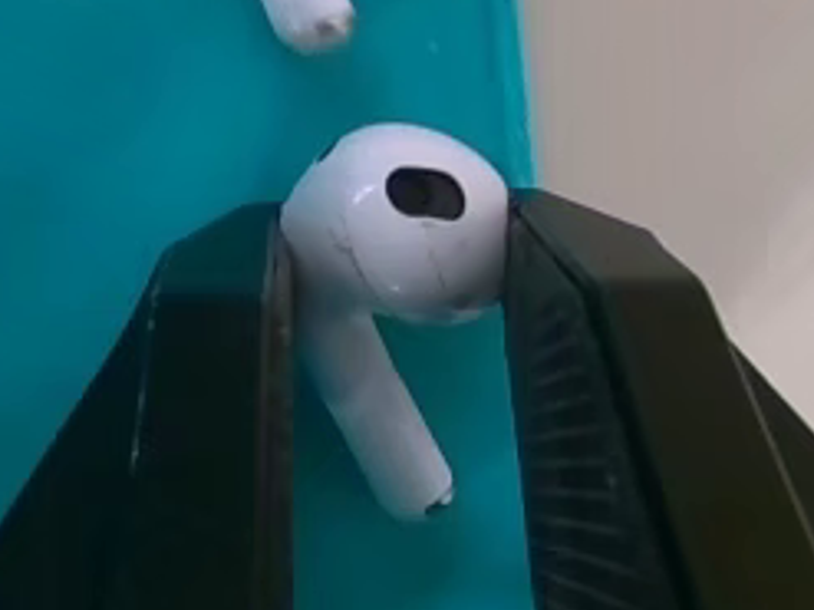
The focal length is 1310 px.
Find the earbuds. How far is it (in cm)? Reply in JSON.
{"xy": [393, 229], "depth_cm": 9.7}
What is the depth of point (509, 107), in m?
0.12
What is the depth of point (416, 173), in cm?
10.0
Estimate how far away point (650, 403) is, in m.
0.07
